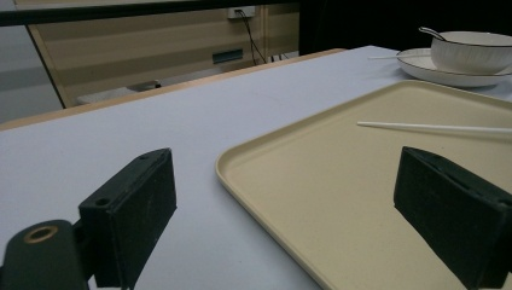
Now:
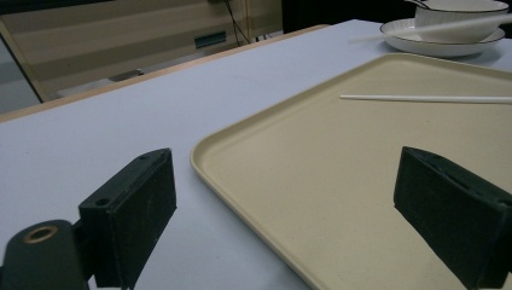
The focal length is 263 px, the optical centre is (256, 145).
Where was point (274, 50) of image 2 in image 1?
[293, 70]
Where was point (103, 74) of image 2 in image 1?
[122, 83]
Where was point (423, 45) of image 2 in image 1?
[438, 74]
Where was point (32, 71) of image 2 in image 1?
[57, 77]
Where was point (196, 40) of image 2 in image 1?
[214, 56]
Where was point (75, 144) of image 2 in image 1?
[105, 147]
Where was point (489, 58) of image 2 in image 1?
[504, 90]
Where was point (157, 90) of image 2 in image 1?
[181, 101]
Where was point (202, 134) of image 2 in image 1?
[224, 146]
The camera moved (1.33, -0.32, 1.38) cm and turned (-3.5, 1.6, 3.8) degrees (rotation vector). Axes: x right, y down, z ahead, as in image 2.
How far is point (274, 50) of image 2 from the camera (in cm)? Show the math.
Same point in image 1: (293, 70)
Lens distortion: small
Corrected for the turn = (293, 70) rotated by (3.5, -1.6, -3.8) degrees = (281, 50)
Parallax in x = 281 − 274 = 7 px, too small to triangulate
Depth by eye ≈ 50.0 cm
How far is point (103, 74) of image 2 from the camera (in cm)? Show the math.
Same point in image 1: (122, 83)
Lens distortion: small
Corrected for the turn = (122, 83) rotated by (3.5, -1.6, -3.8) degrees = (106, 74)
Parallax in x = 106 − 103 = 3 px, too small to triangulate
Depth by eye ≈ 124.7 cm
